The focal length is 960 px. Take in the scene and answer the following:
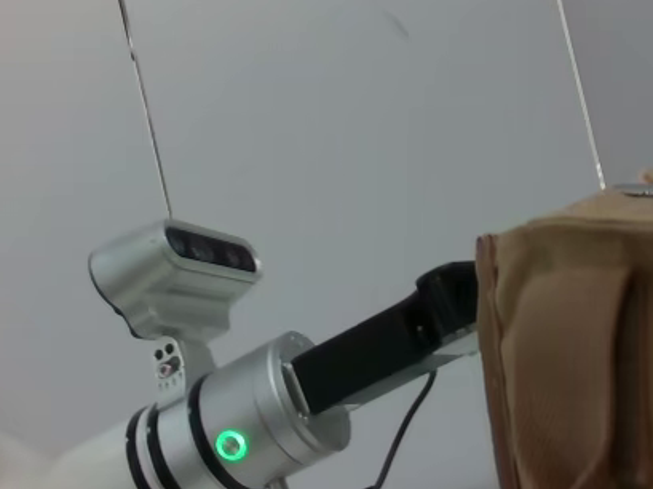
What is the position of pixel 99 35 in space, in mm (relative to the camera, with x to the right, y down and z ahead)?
(-185, -171, 797)

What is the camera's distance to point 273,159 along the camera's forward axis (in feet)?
2.699

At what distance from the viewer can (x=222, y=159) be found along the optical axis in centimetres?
81.3

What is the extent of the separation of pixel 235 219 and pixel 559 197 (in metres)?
0.295

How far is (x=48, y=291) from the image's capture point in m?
0.779

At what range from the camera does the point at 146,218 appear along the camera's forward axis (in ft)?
2.616

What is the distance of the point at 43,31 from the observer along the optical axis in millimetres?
788

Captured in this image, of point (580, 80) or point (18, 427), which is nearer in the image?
point (18, 427)

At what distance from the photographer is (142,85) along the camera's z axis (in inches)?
31.66

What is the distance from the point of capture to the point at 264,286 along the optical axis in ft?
2.677

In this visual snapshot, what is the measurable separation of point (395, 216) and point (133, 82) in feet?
0.813

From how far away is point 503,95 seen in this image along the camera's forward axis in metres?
0.866

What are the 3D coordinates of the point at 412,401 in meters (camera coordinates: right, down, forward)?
(0.074, 0.136, 0.835)

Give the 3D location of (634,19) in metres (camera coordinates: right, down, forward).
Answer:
(0.257, -0.188, 0.796)

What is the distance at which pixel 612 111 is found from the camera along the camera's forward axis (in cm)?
84.8

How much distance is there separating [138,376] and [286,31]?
1.031ft

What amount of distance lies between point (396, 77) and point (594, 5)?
185 mm

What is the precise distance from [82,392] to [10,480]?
1.073 ft

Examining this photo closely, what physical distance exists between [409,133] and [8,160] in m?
0.333
